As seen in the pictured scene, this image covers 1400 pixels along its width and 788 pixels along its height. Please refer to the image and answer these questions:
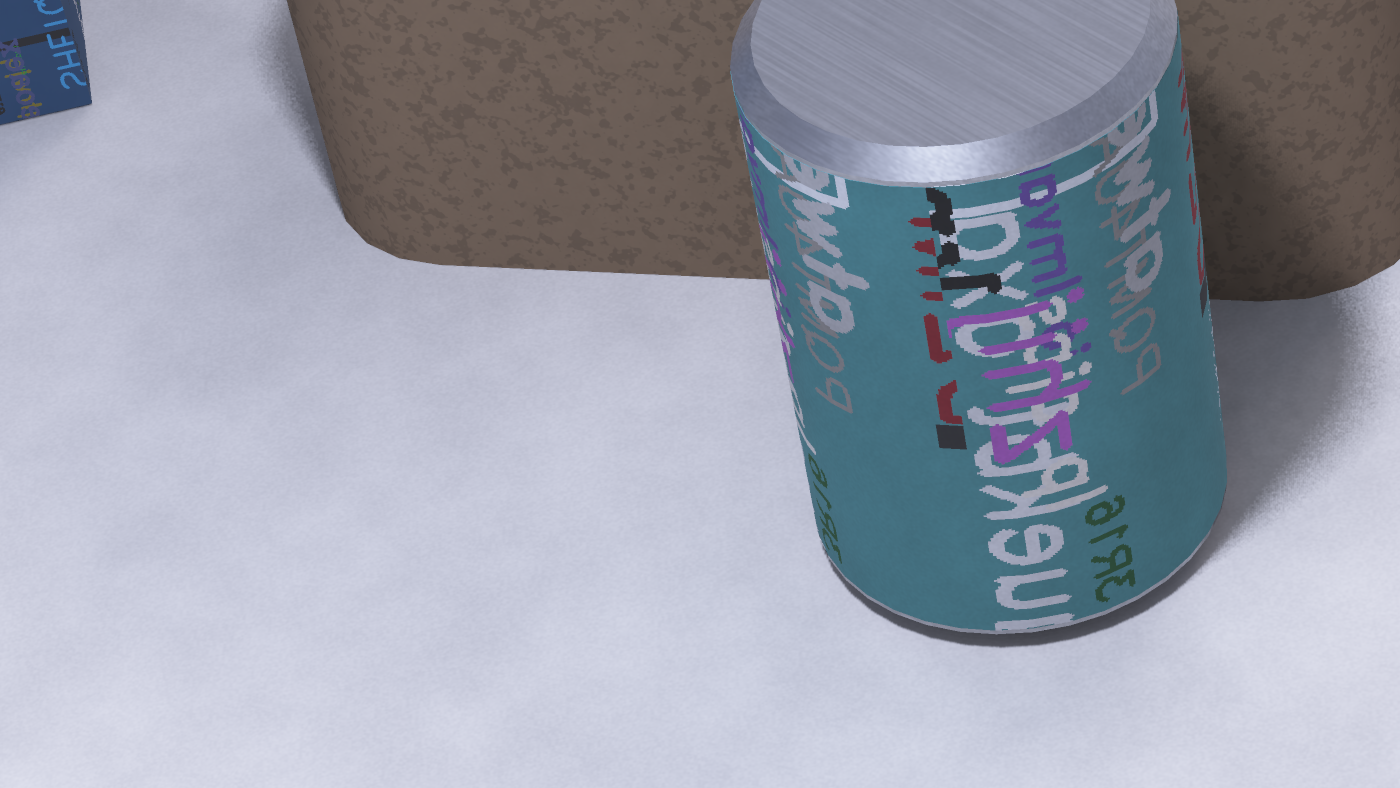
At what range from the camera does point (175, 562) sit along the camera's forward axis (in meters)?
0.867

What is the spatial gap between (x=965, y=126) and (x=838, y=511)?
0.094 m

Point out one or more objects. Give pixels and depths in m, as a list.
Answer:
- can (988, 297): 0.763 m

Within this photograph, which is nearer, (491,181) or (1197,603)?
(1197,603)

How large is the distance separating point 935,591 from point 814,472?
30 millimetres

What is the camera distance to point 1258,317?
2.857 ft

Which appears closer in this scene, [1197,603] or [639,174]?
[1197,603]

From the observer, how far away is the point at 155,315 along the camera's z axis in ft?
3.022

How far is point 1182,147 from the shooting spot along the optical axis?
30.52 inches

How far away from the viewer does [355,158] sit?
0.910 m

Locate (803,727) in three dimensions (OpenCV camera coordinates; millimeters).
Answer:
(18, 57, 811)

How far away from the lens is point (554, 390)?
886mm

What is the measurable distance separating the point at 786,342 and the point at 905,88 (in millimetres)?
62

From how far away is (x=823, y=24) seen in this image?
775 mm

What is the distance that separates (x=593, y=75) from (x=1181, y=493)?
144 millimetres

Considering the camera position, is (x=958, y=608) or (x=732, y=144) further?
(x=732, y=144)

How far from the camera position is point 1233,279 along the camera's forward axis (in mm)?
872

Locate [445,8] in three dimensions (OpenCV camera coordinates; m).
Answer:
(-0.047, -0.072, 0.873)
